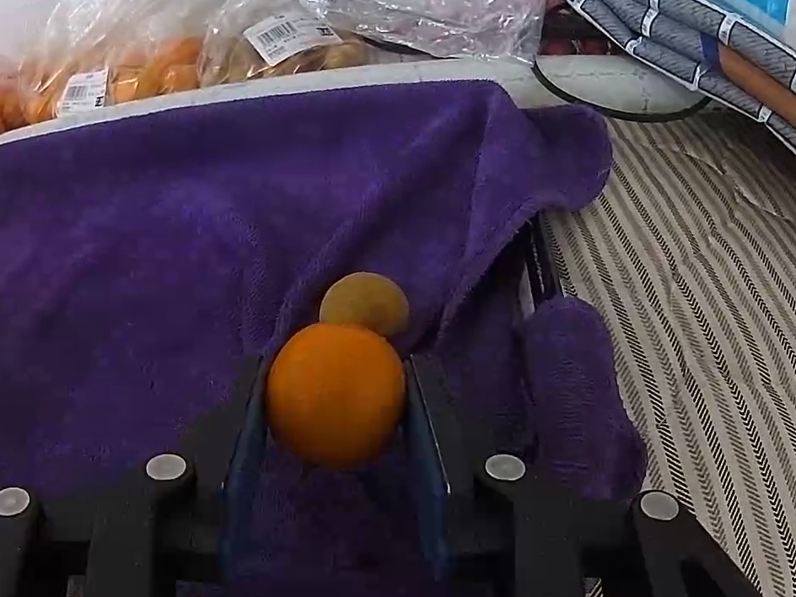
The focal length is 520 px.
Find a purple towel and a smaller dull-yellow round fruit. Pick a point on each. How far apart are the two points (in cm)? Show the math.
Purple towel: pixel (130, 258), depth ≈ 22.2 cm
Smaller dull-yellow round fruit: pixel (368, 300), depth ≈ 15.5 cm
Gap in the image plane ≈ 10.2 cm
Depth gap = 22.2 - 15.5 = 6.7 cm
Distance = √(gap in the image plane² + depth gap²) = √(10.2² + 6.7²) = 12.2 cm
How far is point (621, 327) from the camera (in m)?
0.158
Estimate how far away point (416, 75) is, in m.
0.247
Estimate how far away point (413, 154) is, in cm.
21.3
